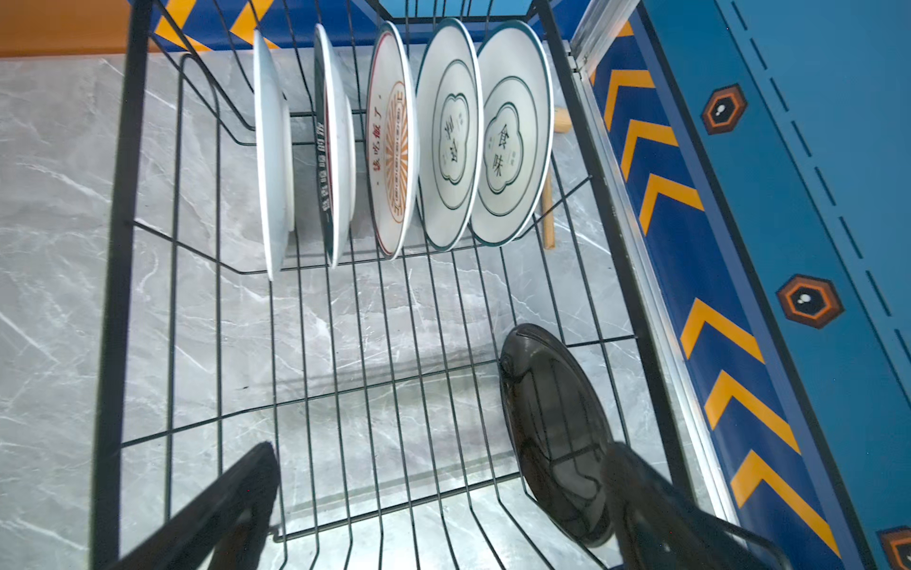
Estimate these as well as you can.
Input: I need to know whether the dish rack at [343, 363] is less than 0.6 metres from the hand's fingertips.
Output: yes
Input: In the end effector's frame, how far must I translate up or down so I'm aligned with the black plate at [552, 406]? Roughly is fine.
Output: 11 centimetres down
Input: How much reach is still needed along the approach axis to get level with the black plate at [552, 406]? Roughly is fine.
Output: approximately 12 centimetres
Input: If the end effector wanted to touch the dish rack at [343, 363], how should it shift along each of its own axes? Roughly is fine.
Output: 10 centimetres left; 13 centimetres down; 19 centimetres forward
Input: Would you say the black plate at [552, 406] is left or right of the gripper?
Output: right
